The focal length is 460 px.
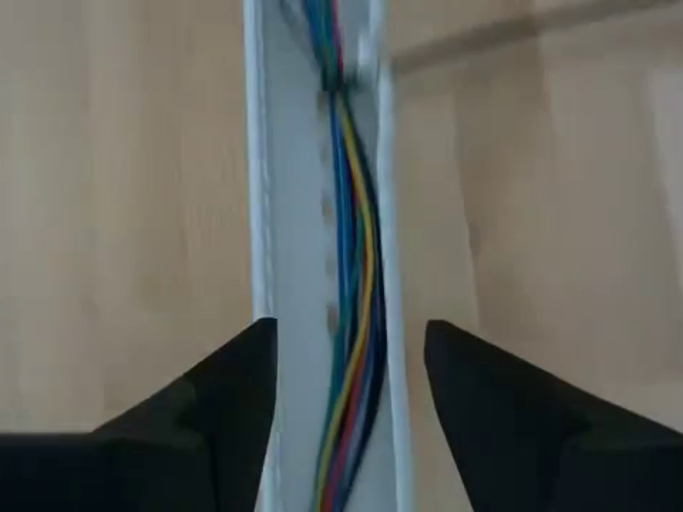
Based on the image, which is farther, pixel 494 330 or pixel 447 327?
pixel 494 330

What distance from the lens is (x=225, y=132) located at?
0.22m

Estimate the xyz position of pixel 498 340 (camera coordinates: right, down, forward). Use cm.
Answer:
(6.8, 3.7, 20.5)

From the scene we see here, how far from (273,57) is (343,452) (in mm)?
185

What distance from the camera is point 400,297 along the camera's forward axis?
20.7 cm

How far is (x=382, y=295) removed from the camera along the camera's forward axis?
0.20m

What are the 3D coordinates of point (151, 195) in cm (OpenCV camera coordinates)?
(-9.1, -2.9, 21.6)

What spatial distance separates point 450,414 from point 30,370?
206 mm

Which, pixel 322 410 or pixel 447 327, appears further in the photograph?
pixel 322 410

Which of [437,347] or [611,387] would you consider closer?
[437,347]

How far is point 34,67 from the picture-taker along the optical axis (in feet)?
0.73

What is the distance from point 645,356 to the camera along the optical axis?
0.20 m

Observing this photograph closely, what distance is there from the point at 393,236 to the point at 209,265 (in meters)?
0.09

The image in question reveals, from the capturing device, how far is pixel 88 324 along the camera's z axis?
0.687 ft

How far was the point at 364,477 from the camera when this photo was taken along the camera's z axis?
0.20 m

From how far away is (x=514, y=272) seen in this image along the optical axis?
8.19 inches
